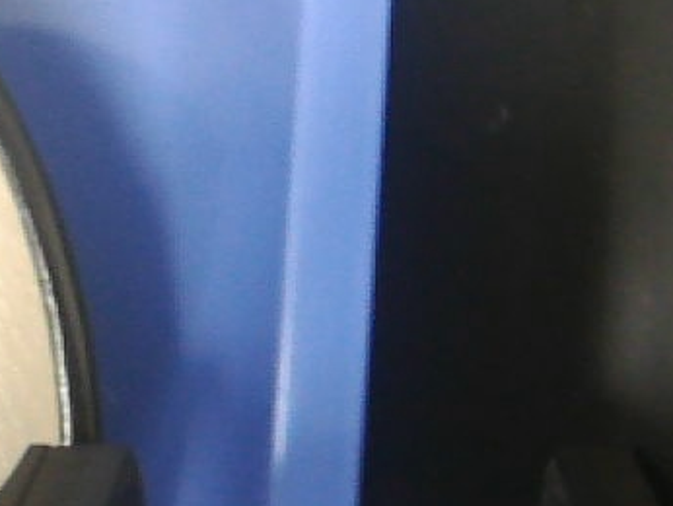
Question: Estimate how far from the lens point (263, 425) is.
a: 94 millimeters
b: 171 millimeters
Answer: b

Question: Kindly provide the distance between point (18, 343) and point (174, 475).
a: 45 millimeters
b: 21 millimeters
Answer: a

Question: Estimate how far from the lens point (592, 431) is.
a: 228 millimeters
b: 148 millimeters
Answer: b

